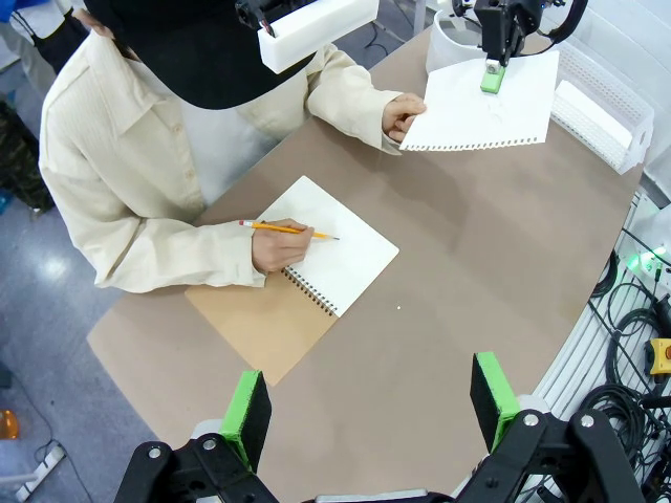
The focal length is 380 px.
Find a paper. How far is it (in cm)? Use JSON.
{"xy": [339, 269], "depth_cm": 57.7}
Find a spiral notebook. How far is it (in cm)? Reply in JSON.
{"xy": [271, 324], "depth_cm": 55.4}
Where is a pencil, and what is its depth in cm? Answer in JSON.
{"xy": [253, 224], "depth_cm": 54.1}
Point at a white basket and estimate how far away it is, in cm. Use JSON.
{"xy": [583, 70], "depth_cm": 66.4}
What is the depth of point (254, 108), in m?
0.597
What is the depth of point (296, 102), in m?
0.646
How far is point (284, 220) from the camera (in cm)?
58.6
